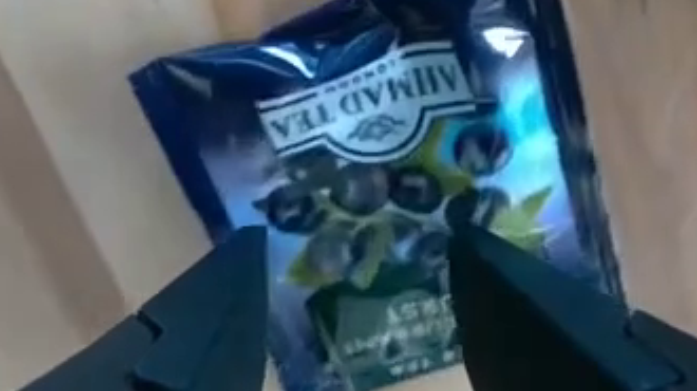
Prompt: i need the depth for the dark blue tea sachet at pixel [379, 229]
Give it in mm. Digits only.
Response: 111

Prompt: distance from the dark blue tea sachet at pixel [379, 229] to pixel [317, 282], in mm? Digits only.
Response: 14

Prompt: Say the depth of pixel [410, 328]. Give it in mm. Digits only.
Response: 121

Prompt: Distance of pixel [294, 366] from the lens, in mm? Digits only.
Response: 124

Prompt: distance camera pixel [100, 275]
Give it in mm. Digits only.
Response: 128

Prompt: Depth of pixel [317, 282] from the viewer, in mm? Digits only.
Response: 116

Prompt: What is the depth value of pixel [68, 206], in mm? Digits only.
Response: 121

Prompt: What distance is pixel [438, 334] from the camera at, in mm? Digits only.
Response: 122

